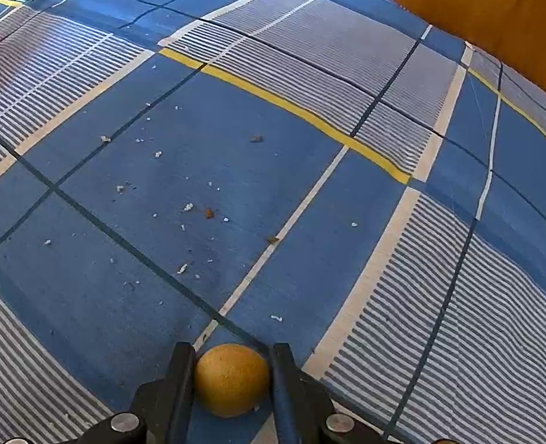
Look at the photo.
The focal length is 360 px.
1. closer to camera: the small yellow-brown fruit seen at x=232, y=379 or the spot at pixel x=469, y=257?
small yellow-brown fruit seen at x=232, y=379
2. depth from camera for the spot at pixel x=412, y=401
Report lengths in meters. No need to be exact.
0.12
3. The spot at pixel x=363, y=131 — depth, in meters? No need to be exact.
0.18
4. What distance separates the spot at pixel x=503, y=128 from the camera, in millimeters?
216
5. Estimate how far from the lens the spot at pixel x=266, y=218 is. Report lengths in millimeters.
149
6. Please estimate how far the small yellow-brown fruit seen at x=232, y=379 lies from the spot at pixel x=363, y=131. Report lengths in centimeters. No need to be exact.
14
